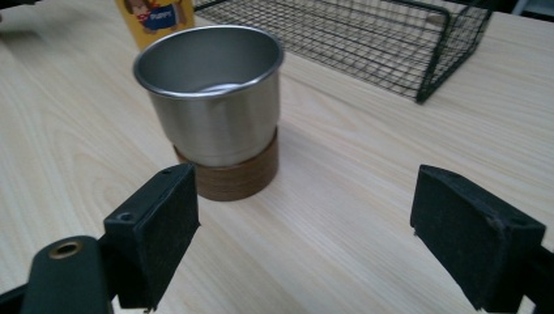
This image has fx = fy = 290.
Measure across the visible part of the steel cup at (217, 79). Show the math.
Actual size ≈ 8.8 cm
Opposite edges: (190, 29), (257, 153)
Size in the image = sqrt((257 - 190)^2 + (153 - 29)^2) = 141 px
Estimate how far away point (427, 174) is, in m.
0.085
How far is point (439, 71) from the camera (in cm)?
28.6
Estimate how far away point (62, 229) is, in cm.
17.4
